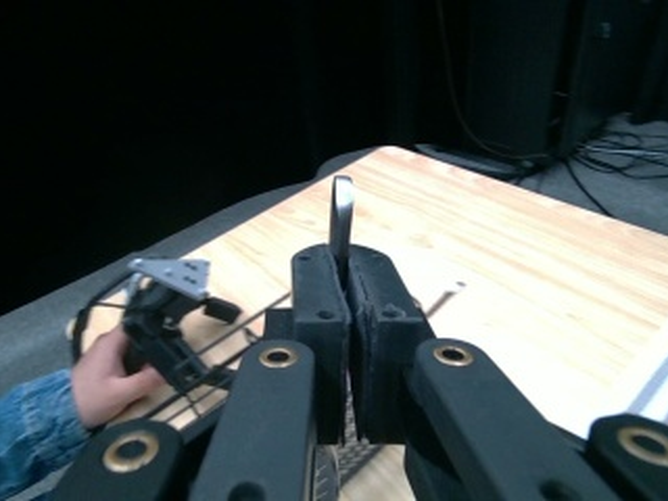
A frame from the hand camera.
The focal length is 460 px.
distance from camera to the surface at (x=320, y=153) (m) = 1.700
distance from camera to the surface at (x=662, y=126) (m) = 1.972
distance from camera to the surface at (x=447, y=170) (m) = 0.723
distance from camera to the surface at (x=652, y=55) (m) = 1.840
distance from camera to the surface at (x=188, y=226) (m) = 1.563
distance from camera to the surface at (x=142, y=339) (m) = 0.401
